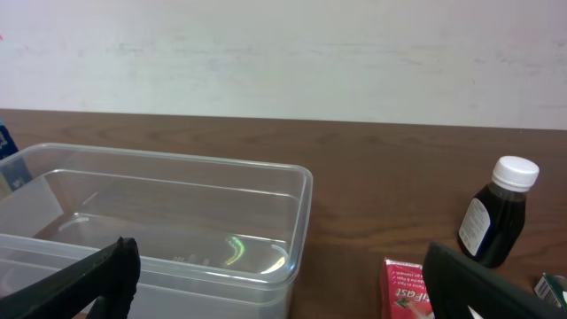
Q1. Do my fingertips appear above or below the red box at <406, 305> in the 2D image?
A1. Above.

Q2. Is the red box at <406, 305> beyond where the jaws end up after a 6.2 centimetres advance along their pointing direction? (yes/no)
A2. Yes.

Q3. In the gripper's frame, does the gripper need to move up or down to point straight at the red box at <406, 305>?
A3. down

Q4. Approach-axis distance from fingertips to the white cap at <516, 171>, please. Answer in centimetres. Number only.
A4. 14.8

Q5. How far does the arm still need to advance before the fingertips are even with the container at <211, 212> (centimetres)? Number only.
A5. 20.0

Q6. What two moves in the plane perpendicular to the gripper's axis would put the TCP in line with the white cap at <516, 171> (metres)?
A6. right 0.202; down 0.041

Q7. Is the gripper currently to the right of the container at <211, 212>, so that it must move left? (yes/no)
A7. Yes.

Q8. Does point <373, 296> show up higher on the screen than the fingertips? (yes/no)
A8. No.

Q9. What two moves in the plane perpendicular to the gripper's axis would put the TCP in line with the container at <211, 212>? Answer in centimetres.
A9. left 8.0; down 12.0

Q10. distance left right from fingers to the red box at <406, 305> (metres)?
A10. right 0.097

